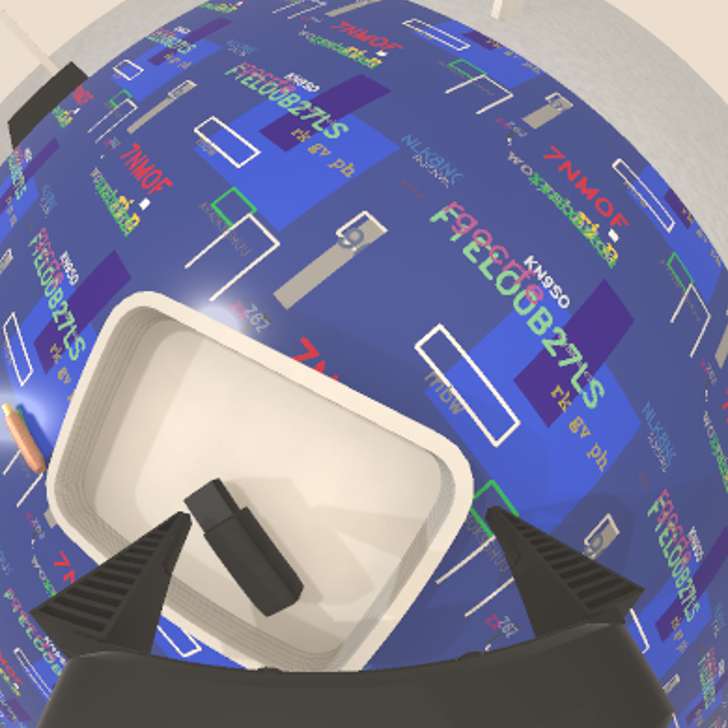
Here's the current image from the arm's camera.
Tell me: the plug seen at (245, 549) or the tray seen at (277, 465), which is nearer the camera?
The plug, it seems.
Can you tell how far the spot at (488, 98) is from the camera?
0.163 m.
So how far away from us is the spot at (275, 96) in this picture?
It's about 0.163 m away.
Please report the distance between the lens and the spot at (460, 131).
The depth is 0.157 m.
